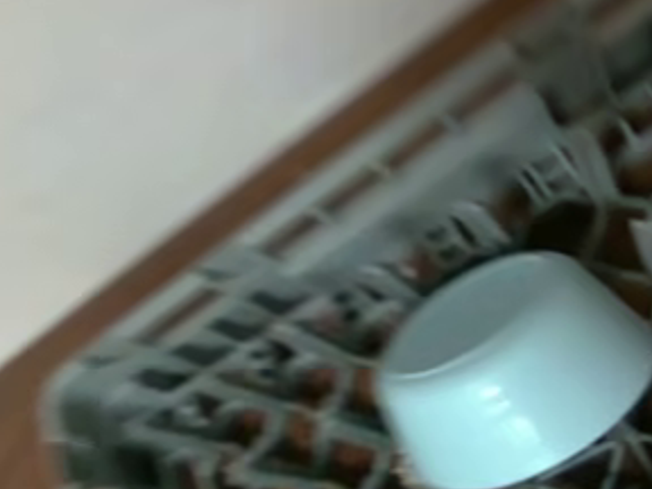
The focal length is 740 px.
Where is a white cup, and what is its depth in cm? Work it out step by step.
Pixel: (519, 363)
Opposite edges: (393, 429), (630, 310)
Size in the image = √((630 - 393)² + (429 - 310)²) = 265 px
Physical size ≈ 10.3 cm
Distance from the camera = focal length × physical size / size in the image = 740 × 10.3 / 265 = 28.8 cm
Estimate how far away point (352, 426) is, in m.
0.419
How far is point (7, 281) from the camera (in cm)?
54.1
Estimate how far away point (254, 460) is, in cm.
45.1
